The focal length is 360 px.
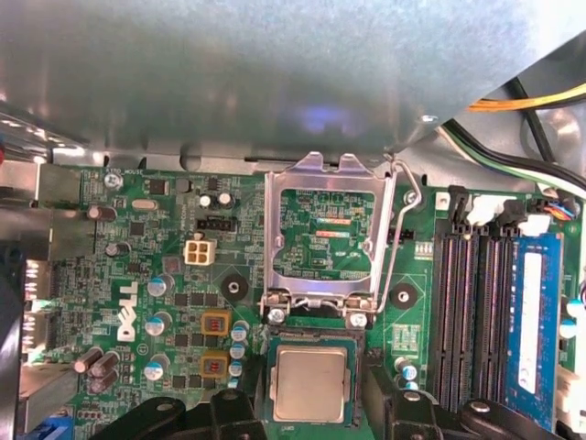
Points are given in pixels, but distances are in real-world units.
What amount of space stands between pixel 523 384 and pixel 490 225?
6.4 cm

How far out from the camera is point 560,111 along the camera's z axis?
0.567ft

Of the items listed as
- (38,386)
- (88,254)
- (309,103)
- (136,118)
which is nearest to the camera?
(309,103)

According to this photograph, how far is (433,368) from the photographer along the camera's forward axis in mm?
156

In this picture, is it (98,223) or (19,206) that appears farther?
(98,223)

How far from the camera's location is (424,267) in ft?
0.528

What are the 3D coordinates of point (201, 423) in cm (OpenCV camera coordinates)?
(-2.5, 5.6, 10.1)

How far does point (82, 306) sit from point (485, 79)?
0.558 ft

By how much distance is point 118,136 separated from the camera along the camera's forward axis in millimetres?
135

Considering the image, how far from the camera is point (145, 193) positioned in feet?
0.524

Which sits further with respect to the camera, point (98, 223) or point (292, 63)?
point (98, 223)

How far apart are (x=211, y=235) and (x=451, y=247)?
0.343ft

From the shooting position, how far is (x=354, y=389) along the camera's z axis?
153mm

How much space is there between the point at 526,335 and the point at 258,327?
109mm

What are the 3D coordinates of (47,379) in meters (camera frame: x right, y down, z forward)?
(-0.096, 0.061, 0.141)

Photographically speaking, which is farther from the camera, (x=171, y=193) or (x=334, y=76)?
(x=171, y=193)

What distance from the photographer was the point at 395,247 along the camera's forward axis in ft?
0.477

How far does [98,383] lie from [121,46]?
0.446 ft

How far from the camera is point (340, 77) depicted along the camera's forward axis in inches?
2.81

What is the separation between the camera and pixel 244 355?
6.02 inches

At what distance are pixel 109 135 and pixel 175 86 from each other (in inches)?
2.69

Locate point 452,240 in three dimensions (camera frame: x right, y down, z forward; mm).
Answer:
(69, 7, 156)

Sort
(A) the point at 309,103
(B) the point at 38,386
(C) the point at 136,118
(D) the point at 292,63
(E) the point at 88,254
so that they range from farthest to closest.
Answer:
(E) the point at 88,254 → (B) the point at 38,386 → (C) the point at 136,118 → (A) the point at 309,103 → (D) the point at 292,63
